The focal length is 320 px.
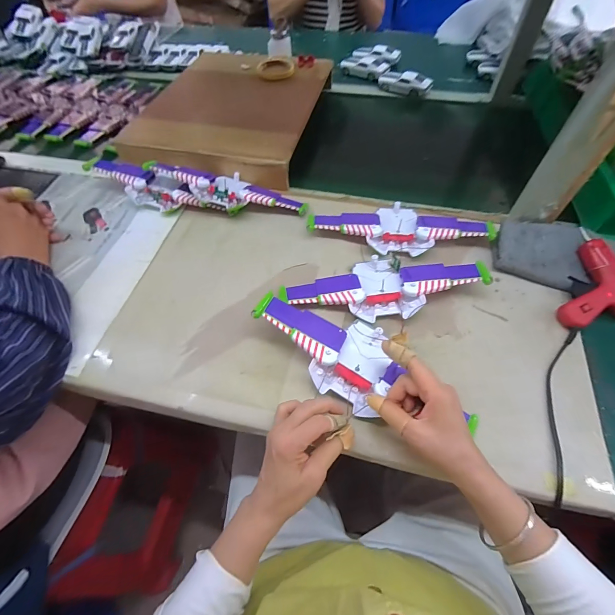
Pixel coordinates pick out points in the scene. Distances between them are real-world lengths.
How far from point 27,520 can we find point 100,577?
0.822 ft

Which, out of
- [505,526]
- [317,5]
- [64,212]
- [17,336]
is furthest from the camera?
[317,5]

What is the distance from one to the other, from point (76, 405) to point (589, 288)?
0.791 metres

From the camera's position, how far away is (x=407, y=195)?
97.3 centimetres

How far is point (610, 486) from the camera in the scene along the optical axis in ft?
1.097

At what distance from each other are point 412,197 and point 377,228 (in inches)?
21.41

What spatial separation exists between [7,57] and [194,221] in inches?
42.44

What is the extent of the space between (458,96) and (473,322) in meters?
0.678

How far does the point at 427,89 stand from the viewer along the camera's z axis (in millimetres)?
775

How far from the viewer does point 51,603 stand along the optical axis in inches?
20.88

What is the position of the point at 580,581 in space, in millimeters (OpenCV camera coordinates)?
(232, 233, 268)

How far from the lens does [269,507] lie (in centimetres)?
31.3

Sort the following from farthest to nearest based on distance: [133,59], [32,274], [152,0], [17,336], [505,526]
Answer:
[152,0] → [133,59] → [32,274] → [17,336] → [505,526]

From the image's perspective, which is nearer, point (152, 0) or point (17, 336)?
point (17, 336)

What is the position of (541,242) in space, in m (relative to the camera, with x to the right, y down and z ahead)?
(0.361, -0.101, 0.488)

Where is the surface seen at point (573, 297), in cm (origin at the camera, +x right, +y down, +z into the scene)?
(38.1, -1.4, 45.3)

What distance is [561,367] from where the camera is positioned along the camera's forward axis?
40.8cm

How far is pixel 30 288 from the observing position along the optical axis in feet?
1.450

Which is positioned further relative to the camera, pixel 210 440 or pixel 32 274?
pixel 210 440

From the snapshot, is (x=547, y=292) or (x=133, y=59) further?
(x=133, y=59)

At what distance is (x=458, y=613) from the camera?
0.312m

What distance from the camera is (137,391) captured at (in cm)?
41.0

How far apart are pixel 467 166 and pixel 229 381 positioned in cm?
84.5
